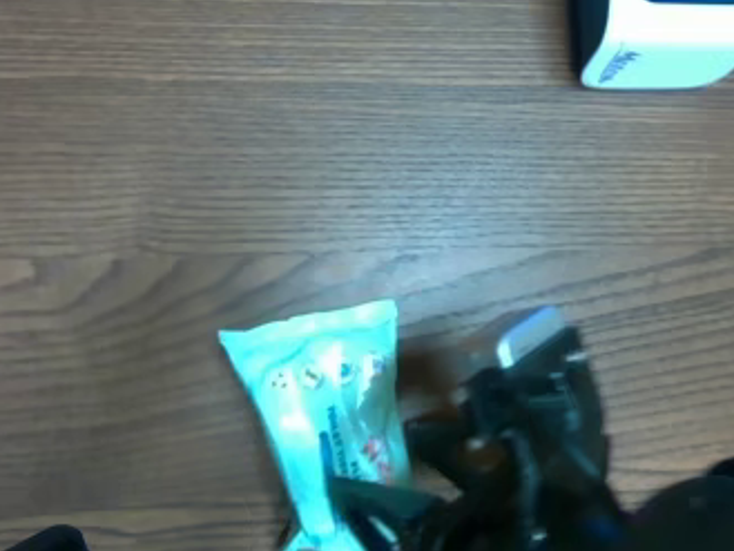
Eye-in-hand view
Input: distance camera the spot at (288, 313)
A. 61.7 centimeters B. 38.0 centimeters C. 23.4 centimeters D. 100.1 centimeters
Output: B
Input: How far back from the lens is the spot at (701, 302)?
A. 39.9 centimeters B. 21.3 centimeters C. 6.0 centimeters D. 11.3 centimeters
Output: A
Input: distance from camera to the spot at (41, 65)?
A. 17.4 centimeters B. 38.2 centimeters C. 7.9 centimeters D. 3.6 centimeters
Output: B
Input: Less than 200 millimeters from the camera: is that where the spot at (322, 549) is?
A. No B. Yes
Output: A
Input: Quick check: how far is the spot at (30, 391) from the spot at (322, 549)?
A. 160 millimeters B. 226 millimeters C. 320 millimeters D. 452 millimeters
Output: A
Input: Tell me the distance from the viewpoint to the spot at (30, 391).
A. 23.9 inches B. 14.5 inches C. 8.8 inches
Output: B
